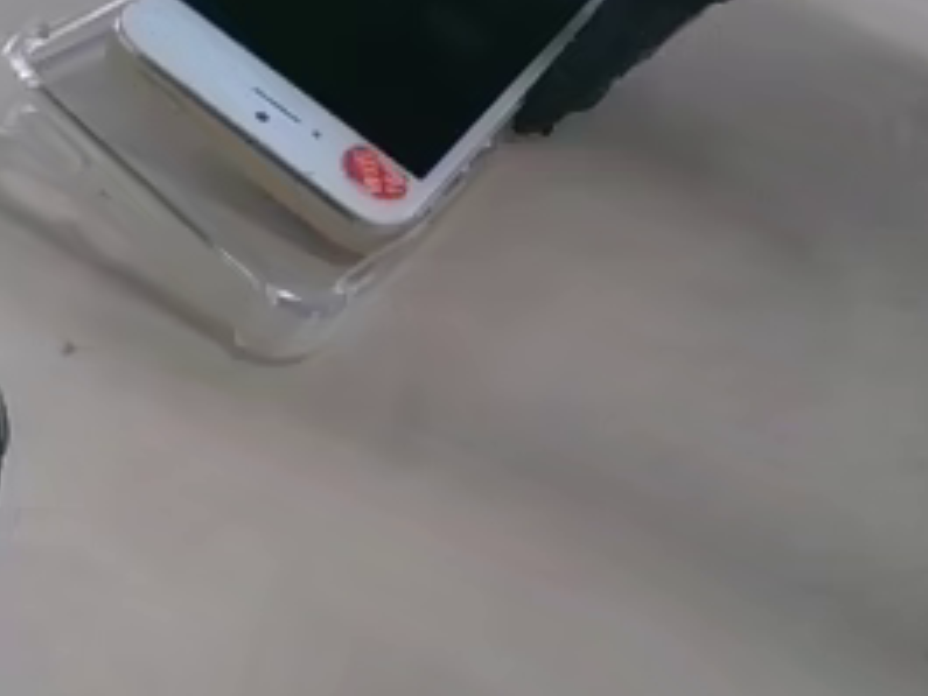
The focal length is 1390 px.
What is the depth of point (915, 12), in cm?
35.6
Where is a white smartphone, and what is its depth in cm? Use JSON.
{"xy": [369, 33], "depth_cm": 22.8}
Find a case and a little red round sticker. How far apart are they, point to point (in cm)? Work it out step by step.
Case: at (96, 155), depth ≈ 20.3 cm
Little red round sticker: at (362, 159), depth ≈ 20.8 cm
Offset across the image ≈ 3.9 cm
Depth offset = 20.8 - 20.3 = 0.5 cm
Straight-line distance = sqrt(offset across the image^2 + depth offset^2) = sqrt(3.9^2 + 0.5^2) = 3.9 cm
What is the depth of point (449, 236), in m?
0.22
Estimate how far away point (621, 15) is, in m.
0.24
